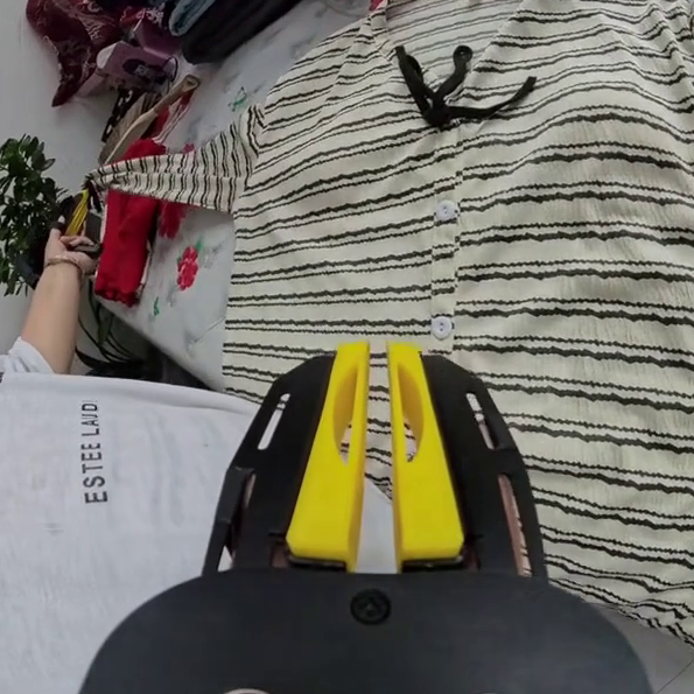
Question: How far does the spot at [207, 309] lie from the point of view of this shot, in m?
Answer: 0.477 m

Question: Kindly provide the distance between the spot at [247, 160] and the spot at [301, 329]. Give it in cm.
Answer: 29.5 cm

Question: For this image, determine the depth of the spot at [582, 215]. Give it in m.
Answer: 0.193 m

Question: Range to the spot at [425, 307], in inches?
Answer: 10.9 in

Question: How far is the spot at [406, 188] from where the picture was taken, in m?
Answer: 0.281 m

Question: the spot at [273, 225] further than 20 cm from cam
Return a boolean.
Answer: True

